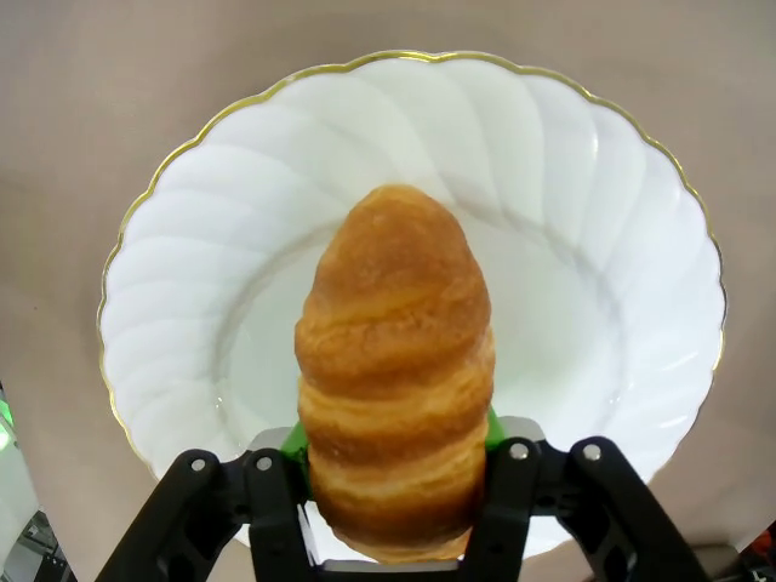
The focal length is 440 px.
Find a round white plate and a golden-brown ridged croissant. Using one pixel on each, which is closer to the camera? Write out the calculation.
Round white plate: pixel (194, 303), depth ≈ 11.8 cm
Golden-brown ridged croissant: pixel (393, 363), depth ≈ 8.9 cm
Comparison: 8.9 < 11.8
Answer: golden-brown ridged croissant
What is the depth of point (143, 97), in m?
0.099
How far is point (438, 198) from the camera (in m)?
0.106
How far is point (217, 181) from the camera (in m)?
0.099
